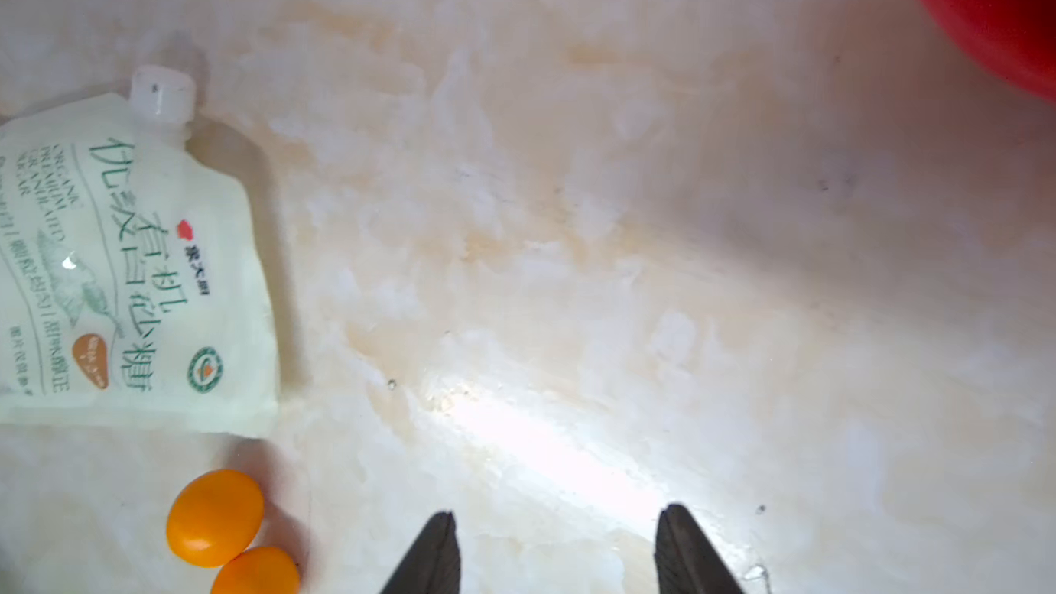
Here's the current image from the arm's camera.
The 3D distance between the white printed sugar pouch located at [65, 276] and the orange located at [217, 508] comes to 5.0 inches.
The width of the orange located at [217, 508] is 1.3 inches.
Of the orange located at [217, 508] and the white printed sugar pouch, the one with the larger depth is the white printed sugar pouch.
